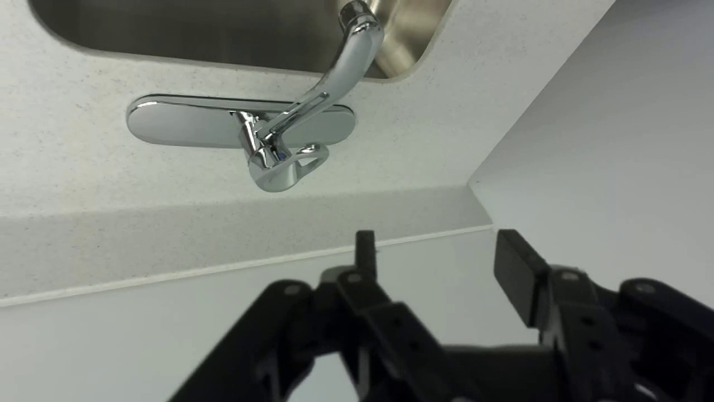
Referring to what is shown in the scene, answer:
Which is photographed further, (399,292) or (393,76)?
(399,292)

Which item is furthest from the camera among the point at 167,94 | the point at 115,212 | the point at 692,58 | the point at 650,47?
the point at 650,47

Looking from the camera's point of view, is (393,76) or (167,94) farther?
(393,76)

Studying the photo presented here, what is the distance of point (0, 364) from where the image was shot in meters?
0.366

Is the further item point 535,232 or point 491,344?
point 535,232

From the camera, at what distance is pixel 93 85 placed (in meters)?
0.362

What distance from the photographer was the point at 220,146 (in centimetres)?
45.8

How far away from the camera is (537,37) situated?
526mm

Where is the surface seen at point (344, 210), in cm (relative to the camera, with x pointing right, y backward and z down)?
(-2.1, -61.3, 1.2)

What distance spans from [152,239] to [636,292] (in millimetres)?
483

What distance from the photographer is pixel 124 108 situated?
39.0 centimetres

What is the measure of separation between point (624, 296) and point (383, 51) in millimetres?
473

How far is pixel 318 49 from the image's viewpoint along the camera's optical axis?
1.719ft

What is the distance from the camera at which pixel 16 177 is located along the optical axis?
0.402 m

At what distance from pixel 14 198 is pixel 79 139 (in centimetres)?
10.1

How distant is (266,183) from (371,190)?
272 mm

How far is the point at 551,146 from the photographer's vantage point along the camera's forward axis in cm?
64.8

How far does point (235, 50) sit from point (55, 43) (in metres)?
0.159

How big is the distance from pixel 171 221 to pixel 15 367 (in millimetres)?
198

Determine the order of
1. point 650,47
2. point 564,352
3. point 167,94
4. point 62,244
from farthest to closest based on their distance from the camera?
point 650,47
point 62,244
point 167,94
point 564,352

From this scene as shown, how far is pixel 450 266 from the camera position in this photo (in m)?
0.625

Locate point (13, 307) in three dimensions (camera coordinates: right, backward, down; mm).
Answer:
(-334, -396, 102)

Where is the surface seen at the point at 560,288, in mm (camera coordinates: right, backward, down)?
(58, -118, 25)
